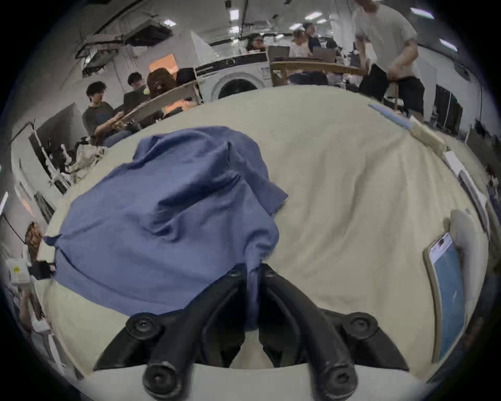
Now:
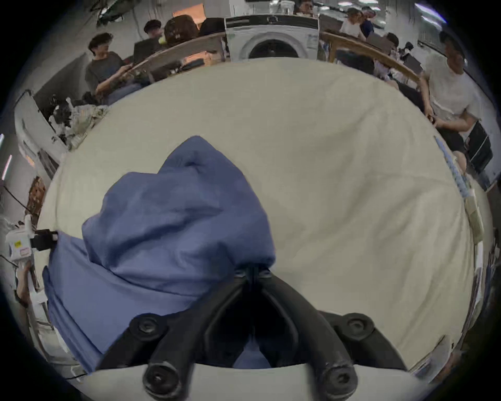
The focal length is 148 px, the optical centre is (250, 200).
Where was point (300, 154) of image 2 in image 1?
[237, 130]
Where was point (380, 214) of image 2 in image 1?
[287, 136]
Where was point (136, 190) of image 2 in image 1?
[149, 160]
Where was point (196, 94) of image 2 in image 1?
[180, 124]
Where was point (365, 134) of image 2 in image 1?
[284, 113]
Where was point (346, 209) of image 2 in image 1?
[262, 139]
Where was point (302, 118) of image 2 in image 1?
[242, 118]
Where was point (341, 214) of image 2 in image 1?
[259, 141]
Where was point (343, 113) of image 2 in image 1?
[271, 109]
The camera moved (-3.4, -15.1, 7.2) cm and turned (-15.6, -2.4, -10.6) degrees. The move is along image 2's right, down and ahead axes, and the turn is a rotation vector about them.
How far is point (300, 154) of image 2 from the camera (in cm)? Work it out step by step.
Same point in image 1: (237, 130)
Lens distortion: too large to triangulate
Depth by eye ≈ 14.3 cm
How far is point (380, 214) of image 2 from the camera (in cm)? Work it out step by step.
Same point in image 1: (287, 136)
Lens distortion: too large to triangulate
Depth by eye ≈ 10.4 cm
